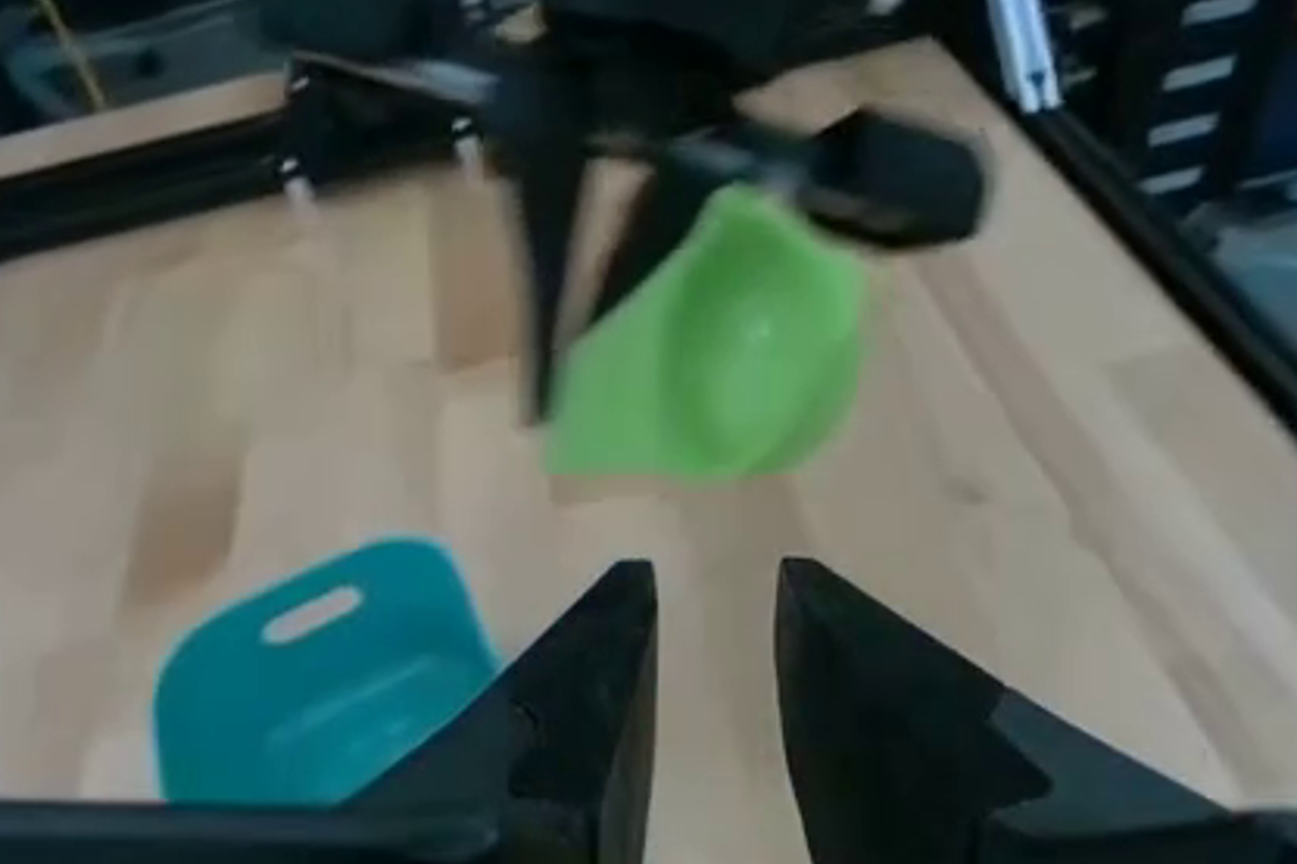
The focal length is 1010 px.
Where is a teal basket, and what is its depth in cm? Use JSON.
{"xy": [335, 665], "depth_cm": 36.2}
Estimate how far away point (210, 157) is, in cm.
65.0
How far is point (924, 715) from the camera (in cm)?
7.0
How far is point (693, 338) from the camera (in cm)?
19.7
